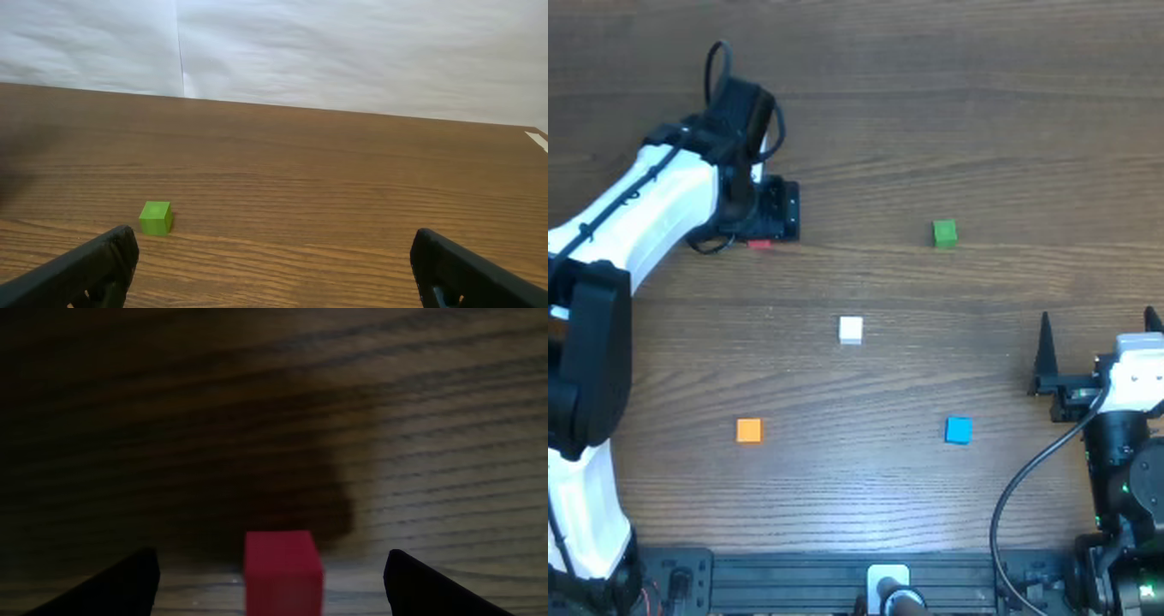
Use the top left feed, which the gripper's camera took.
Question: Is it a move to the right to line the TCP up with the green cube at [155, 217]?
Answer: no

Question: How far in front of the end effector tip, along its axis, is the green cube at [155, 217]?
Answer: 157 mm

